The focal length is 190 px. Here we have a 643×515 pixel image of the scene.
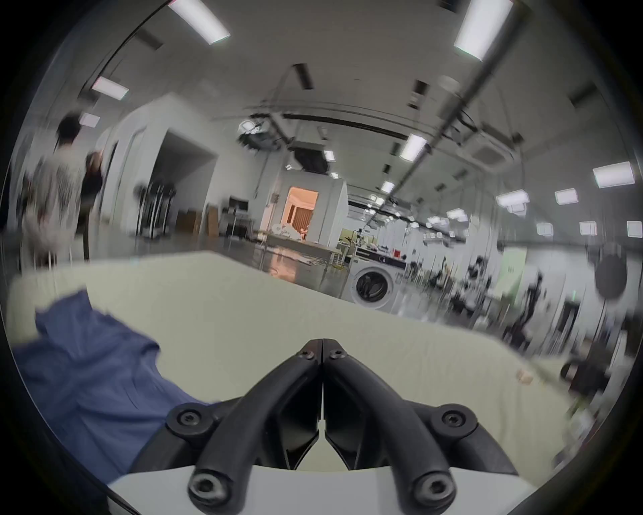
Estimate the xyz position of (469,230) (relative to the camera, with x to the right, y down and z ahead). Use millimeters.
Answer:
(5743, -1051, 5895)

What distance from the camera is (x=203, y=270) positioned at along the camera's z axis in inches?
29.37

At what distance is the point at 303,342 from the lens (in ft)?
1.604

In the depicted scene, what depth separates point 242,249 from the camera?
451.2cm

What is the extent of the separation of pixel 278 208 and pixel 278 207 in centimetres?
4.7

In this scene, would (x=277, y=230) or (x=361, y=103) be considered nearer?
(x=277, y=230)

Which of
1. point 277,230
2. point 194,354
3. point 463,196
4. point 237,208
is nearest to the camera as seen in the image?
point 194,354

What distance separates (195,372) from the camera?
10.02 inches

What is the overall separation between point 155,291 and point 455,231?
967.5 centimetres

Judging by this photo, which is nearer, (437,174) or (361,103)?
(361,103)

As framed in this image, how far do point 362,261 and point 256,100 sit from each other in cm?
710.9

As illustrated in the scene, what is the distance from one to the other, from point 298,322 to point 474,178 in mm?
9398

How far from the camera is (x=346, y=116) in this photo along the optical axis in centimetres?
519.7

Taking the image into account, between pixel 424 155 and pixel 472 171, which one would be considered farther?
pixel 472 171

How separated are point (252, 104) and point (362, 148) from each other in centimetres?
502.6

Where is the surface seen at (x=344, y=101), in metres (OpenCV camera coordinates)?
(0.702, -4.960, 4.683)

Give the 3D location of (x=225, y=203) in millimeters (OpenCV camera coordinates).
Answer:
(-3063, -1737, 5406)

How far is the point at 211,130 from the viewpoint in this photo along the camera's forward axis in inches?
149.55

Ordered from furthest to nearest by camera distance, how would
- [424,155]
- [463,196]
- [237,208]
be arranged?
[463,196] > [237,208] > [424,155]

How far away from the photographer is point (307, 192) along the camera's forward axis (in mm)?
7284

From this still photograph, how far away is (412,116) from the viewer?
434.0cm

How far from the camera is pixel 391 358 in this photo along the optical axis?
51.0cm

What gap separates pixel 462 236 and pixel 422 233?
6.696 feet
